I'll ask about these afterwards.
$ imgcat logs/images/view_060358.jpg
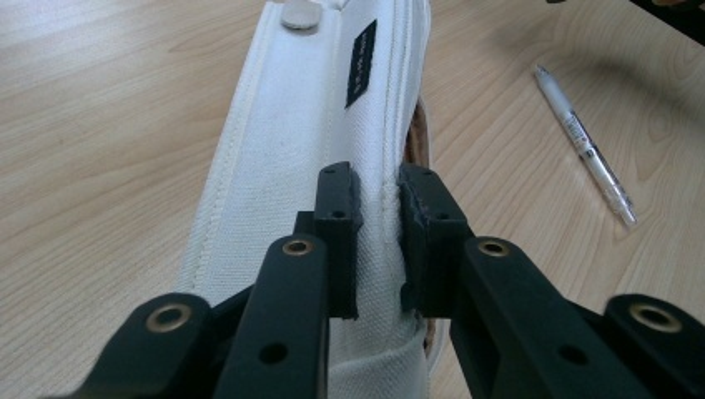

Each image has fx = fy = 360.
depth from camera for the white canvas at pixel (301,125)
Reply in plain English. 7.8 in from the camera.
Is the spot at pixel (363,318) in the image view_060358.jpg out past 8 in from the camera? no
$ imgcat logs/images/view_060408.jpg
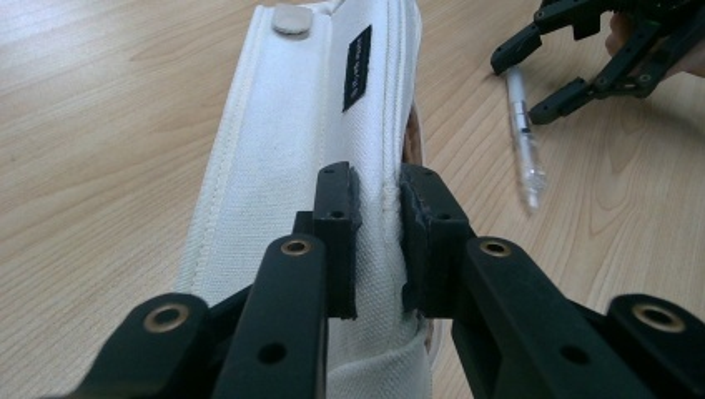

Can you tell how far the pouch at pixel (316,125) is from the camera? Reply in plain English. Depth: 7.6 in.
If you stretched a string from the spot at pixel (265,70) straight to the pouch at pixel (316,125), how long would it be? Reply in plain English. My estimate is 2.2 in.
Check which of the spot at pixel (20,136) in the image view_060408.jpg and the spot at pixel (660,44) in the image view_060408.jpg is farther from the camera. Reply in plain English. The spot at pixel (660,44) in the image view_060408.jpg sits farther back.
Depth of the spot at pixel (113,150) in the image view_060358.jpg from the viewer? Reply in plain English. I'd estimate 7.3 in.
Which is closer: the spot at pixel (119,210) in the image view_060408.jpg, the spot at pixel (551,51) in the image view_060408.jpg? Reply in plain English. Closer: the spot at pixel (119,210) in the image view_060408.jpg
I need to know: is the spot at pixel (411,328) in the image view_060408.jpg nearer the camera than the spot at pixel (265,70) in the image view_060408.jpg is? yes
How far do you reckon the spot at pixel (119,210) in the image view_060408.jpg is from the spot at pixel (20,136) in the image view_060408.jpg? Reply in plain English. About 2.6 in apart.
